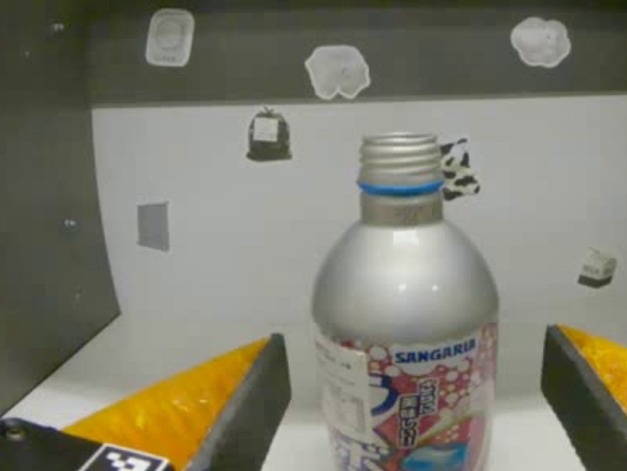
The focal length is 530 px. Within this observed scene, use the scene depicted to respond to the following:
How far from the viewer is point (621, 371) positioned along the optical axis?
117mm

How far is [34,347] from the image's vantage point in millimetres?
297

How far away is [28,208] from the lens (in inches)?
11.82

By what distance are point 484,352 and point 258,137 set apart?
26.4 cm

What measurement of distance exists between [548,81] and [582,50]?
1.55 inches

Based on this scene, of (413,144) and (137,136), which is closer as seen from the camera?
(413,144)

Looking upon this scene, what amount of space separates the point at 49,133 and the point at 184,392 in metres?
0.263

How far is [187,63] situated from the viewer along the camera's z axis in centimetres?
35.2

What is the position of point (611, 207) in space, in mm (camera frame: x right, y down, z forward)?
(233, -15, 359)

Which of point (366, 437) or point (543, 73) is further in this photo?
point (543, 73)

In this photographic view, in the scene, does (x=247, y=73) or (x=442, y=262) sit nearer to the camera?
(x=442, y=262)

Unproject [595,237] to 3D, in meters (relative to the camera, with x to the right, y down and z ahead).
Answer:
(0.222, 0.012, 0.370)

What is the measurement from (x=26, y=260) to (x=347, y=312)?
24.8 centimetres

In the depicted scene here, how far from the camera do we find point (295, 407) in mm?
305

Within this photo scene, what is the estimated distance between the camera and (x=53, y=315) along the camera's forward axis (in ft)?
1.071

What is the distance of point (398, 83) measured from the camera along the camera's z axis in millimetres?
342

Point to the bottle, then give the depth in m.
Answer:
(405, 362), 0.140 m

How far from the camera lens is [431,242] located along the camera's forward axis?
142mm
